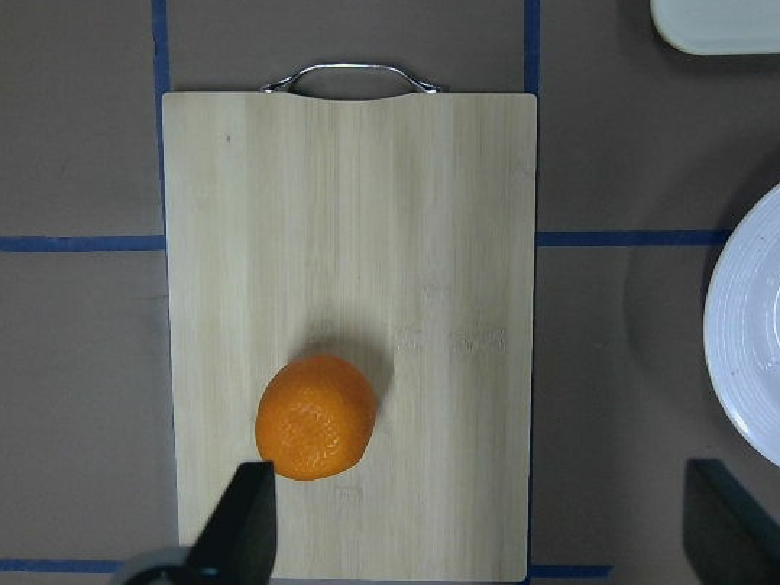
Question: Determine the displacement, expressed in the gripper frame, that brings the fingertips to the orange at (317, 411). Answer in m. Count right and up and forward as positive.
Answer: [-0.073, -0.065, 0.221]

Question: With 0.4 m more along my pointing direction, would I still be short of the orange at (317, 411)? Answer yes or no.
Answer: no

